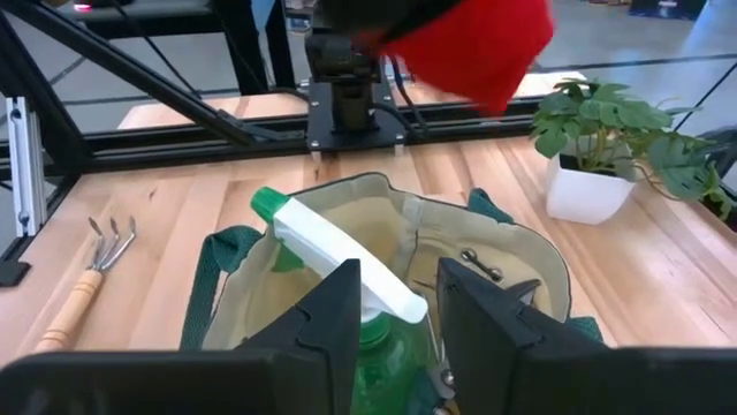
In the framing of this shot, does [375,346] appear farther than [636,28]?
No

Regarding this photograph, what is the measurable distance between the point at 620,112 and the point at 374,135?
263 millimetres

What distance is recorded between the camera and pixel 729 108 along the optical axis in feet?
6.990

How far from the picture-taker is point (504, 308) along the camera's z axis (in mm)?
74

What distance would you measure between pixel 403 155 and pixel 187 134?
29.1 centimetres

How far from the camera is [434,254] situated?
0.740 feet

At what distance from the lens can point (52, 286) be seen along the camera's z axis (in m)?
0.347

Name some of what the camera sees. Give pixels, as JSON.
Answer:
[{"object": "spray bottle", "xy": [350, 251]}]

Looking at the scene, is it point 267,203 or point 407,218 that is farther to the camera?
point 407,218

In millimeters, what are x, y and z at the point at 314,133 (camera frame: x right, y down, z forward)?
(-66, -99, 483)

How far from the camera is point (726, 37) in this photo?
2874mm

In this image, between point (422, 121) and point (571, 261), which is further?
point (422, 121)

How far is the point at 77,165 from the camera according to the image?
18.31 inches

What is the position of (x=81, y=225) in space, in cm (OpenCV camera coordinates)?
(-31.3, 1.7, 40.7)

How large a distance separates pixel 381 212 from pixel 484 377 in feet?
0.489

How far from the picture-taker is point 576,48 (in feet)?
9.287

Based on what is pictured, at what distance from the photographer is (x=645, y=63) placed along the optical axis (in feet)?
8.494

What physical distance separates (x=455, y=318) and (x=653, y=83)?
10.029 ft
